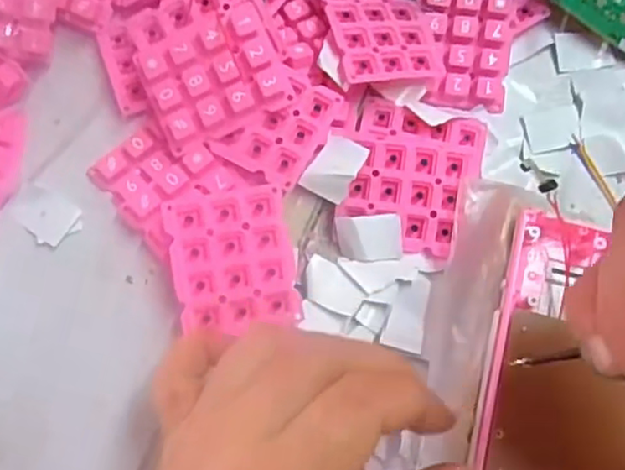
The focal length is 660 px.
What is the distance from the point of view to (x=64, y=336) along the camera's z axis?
0.29 meters

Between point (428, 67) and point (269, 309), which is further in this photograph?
point (428, 67)

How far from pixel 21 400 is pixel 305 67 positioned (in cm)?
19.3

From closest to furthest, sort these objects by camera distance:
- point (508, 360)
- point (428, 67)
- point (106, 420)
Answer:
point (508, 360) < point (106, 420) < point (428, 67)

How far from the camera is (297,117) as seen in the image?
0.29 metres

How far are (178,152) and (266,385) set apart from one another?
129 mm

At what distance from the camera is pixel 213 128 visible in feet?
0.94

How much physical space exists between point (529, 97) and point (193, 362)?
0.693 ft

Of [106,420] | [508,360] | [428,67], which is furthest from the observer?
[428,67]

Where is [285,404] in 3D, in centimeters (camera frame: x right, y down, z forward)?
(-0.8, 5.0, 19.5)

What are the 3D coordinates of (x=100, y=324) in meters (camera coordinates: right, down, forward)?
(-0.093, 0.039, 0.288)

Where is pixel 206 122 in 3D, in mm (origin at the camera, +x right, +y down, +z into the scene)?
(-46, -49, 284)

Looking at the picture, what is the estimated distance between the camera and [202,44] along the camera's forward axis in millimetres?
286

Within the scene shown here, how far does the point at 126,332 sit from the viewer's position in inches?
11.31

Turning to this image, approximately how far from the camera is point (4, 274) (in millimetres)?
293

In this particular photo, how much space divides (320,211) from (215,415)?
13.3cm

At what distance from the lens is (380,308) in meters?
0.29

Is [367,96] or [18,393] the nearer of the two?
[18,393]

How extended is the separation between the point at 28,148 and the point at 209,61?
0.10m

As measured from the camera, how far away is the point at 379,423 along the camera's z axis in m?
0.19

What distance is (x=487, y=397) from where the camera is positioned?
0.826 ft

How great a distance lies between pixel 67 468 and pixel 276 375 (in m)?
0.12

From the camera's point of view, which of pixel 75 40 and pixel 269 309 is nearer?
pixel 269 309
